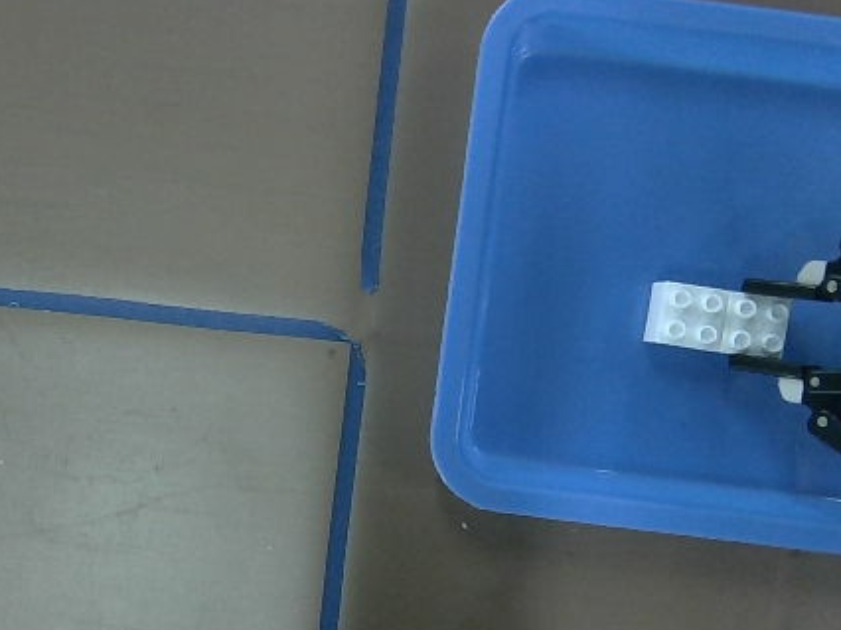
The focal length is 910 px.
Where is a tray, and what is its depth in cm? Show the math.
Location: (622, 143)
Edge pixels: (679, 532), (742, 9)
Size in pixels = sqrt((742 - 679)^2 + (532 - 9)^2) = 527 px
Actual size: about 26.2 cm
Depth = focal length * actual size / size in pixels = 910 * 26.2 / 527 = 45.2 cm
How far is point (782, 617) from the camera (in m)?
0.49
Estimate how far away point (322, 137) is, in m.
0.49
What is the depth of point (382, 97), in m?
0.49
